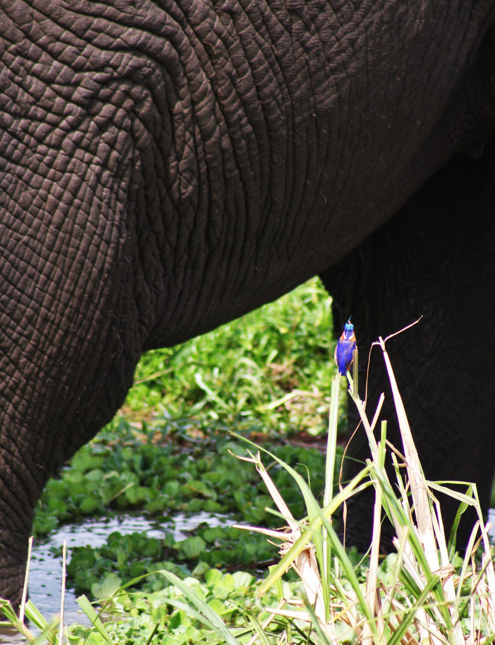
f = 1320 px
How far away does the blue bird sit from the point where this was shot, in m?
Roughly 2.77 m.
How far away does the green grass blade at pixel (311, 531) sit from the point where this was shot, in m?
The camera is 2.55 m from the green grass blade at pixel (311, 531).
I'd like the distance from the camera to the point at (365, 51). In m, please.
About 3.63 m.
